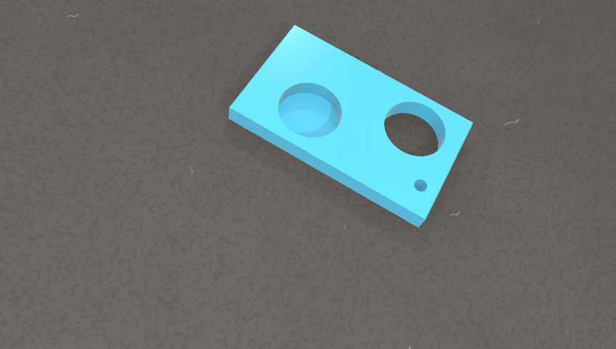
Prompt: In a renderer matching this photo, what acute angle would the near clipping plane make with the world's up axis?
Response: 62 deg.

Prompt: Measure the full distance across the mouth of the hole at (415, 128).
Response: 3.1 cm.

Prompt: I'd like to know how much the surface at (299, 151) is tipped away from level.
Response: 89 deg.

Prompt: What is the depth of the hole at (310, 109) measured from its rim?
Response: 0.8 cm.

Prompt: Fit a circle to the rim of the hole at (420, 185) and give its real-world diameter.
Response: 0.6 cm.

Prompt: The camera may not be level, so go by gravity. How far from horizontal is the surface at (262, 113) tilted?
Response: 0 deg.

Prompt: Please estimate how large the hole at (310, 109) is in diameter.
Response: 3.1 cm.

